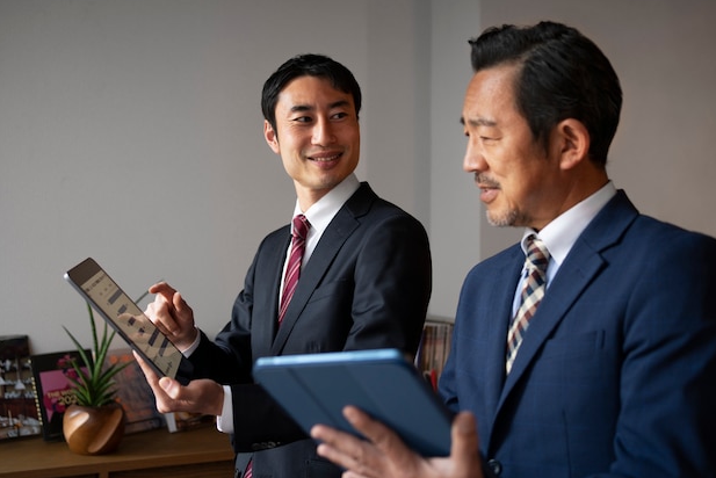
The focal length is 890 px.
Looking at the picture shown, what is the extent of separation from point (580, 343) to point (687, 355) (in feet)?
0.51

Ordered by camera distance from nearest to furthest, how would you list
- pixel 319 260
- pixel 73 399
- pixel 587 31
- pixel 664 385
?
pixel 664 385 → pixel 319 260 → pixel 73 399 → pixel 587 31

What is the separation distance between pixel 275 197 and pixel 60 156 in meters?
0.79

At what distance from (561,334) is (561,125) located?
326 millimetres

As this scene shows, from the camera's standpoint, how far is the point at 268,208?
338 cm

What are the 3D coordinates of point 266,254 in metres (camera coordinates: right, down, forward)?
(-0.23, 0.04, 2.25)

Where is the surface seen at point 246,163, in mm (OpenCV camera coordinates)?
(-418, -285, 3338)

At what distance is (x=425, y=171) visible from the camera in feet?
11.9

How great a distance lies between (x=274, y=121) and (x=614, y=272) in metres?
1.12

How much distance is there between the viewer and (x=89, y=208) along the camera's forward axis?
314cm

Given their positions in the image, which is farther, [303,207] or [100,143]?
[100,143]

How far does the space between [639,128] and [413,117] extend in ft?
3.11

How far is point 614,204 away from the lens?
55.6 inches

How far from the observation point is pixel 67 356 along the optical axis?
3042mm

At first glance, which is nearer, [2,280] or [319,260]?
[319,260]

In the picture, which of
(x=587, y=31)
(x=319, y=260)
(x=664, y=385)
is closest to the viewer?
(x=664, y=385)

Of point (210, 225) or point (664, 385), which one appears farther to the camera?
point (210, 225)

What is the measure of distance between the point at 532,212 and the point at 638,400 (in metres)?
0.35

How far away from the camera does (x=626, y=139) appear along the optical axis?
3.67m

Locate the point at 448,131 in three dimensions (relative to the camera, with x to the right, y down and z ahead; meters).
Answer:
(0.36, -0.43, 3.54)

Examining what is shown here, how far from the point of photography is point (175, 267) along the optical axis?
325 centimetres

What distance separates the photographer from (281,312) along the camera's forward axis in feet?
6.77

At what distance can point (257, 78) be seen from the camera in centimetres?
333
